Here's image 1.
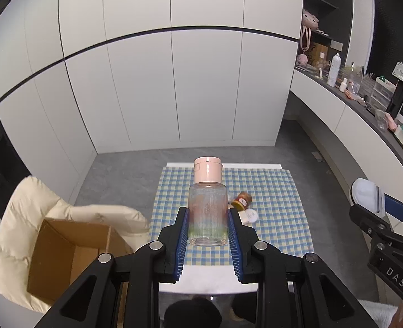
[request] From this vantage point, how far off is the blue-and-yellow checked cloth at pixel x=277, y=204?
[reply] The blue-and-yellow checked cloth at pixel x=277, y=204 sits about 63.7 centimeters away.
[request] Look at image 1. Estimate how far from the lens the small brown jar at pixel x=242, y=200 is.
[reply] 59.8 centimeters from the camera.
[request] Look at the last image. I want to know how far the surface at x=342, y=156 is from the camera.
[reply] 124.8 centimeters from the camera.
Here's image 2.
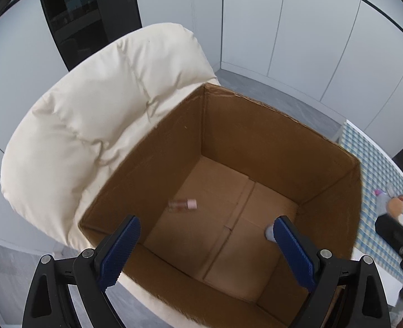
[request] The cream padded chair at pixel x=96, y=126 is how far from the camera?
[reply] That's 26.2 centimeters.
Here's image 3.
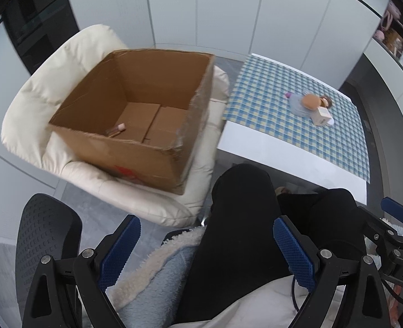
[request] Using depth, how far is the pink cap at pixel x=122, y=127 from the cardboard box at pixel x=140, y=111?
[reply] Approximately 8.9 centimeters.
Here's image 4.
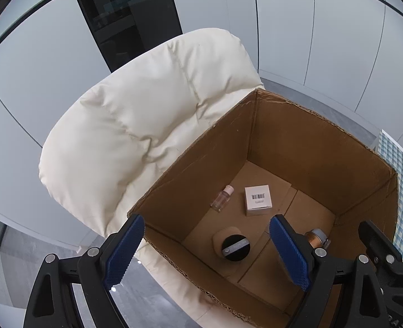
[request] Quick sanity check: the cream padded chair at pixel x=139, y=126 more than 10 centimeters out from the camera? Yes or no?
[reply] Yes.
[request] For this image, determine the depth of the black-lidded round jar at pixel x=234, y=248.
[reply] Somewhere near 29.4 centimeters.
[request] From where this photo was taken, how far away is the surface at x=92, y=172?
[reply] It's roughly 22.6 centimeters from the lens.
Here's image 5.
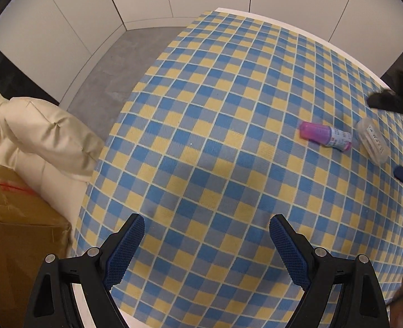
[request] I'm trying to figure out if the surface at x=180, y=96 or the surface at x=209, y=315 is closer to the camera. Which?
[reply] Looks like the surface at x=209, y=315.
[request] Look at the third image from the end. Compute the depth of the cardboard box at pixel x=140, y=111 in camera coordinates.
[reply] That's 53.4 centimeters.
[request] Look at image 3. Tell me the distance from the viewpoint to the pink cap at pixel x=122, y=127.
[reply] 48.3 centimeters.
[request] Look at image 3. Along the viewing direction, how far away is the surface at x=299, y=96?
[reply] 51.3 centimeters from the camera.
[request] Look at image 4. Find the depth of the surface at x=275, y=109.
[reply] I'd say 26.7 centimeters.
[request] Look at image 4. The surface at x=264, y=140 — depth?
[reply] Estimated at 33.7 centimeters.
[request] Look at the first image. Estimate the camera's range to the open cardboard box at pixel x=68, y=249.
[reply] It's about 46.5 centimeters away.
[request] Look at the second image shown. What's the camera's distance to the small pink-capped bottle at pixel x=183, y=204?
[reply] The camera is 37.1 centimeters from the small pink-capped bottle at pixel x=183, y=204.
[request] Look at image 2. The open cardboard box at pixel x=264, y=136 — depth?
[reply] 28.6 centimeters from the camera.
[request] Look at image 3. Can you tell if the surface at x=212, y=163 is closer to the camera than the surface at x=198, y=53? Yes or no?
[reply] No.
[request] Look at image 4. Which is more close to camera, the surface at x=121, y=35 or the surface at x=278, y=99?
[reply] Should be the surface at x=278, y=99.
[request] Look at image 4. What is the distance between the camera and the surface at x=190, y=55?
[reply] Estimated at 30.2 centimeters.
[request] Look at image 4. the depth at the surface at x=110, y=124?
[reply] That's 25.4 centimeters.
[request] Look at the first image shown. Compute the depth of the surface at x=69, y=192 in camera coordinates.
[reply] I'd estimate 114.3 centimeters.
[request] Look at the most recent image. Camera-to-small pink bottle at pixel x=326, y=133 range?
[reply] The camera is 13.6 centimeters from the small pink bottle at pixel x=326, y=133.
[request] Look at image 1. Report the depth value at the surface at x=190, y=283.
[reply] Approximately 43.8 centimeters.
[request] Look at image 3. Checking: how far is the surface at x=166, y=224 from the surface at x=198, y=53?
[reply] ~38.6 centimeters
